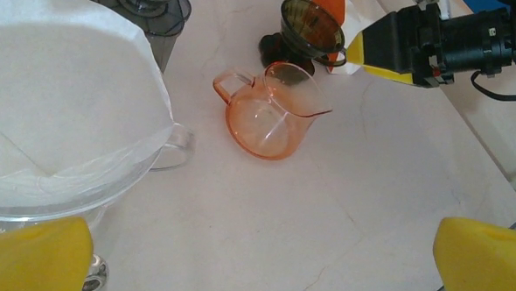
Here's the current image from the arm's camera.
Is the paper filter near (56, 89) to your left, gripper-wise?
Yep.

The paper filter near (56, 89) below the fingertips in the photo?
Nope.

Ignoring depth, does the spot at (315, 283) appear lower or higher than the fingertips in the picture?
Lower.

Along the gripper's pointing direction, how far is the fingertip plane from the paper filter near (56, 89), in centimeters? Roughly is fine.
7cm.

